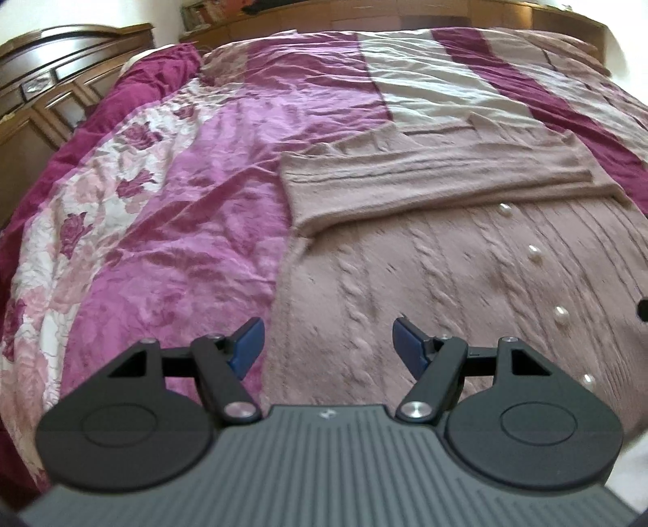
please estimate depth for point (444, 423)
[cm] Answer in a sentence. Along the camera's viewing axis, point (444, 423) is 5.6 centimeters out.
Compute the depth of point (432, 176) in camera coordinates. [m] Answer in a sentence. From the lens, point (432, 176) is about 0.343 meters away.
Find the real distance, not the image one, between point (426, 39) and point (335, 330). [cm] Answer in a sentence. The distance of point (426, 39) from point (335, 330) is about 114.9 centimeters.
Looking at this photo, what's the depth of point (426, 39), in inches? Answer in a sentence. Point (426, 39) is at a depth of 35.3 inches.
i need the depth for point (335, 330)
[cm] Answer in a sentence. The estimated depth of point (335, 330) from the camera is 22.9 centimeters.
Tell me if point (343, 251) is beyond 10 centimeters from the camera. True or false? true
